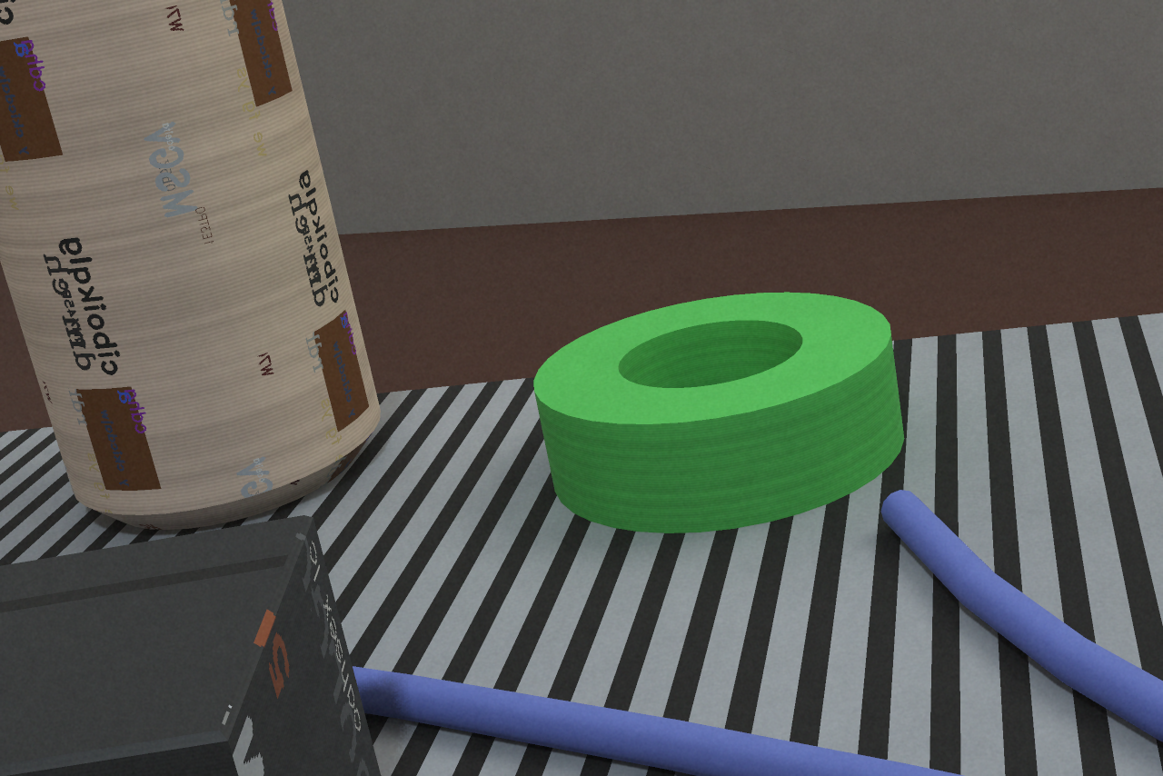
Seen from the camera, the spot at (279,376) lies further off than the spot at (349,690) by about 96 millimeters.
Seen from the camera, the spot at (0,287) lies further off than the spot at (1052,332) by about 3594 millimeters.
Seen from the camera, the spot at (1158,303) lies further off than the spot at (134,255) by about 2131 millimeters.
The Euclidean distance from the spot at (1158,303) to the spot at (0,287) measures 2674 millimeters.
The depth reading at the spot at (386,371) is 2776 millimeters.
